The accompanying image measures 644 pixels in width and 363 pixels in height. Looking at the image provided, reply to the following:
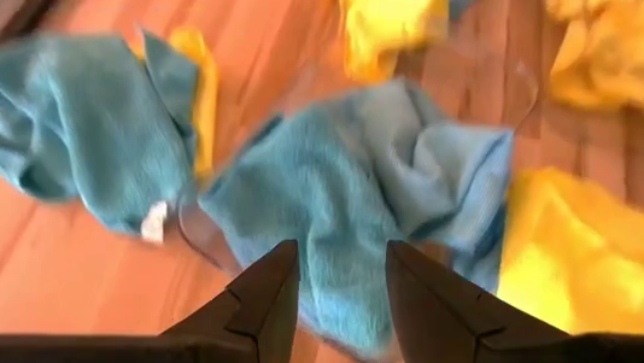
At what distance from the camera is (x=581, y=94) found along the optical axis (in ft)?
1.389

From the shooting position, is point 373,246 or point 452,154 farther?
point 452,154

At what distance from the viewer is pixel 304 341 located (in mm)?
309

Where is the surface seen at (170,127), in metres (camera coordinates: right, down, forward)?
(-0.131, -0.047, 0.335)

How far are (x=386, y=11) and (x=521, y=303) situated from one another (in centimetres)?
29.7

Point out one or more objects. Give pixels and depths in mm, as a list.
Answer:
- teal towel (381, 189): 295 mm

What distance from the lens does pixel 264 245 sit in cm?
26.6

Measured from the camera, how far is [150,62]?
0.348 meters

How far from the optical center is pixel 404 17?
39.8cm

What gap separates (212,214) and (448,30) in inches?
14.22

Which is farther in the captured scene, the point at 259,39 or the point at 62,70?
the point at 259,39

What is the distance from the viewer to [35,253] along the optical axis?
31.5 cm

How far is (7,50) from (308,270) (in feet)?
1.051

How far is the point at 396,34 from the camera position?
400 mm

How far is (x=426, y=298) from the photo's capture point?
78 millimetres

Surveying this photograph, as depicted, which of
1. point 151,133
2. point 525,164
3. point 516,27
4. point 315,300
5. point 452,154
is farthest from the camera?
point 516,27

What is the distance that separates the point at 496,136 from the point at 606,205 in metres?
0.158

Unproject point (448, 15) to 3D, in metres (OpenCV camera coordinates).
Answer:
(0.137, -0.181, 0.432)
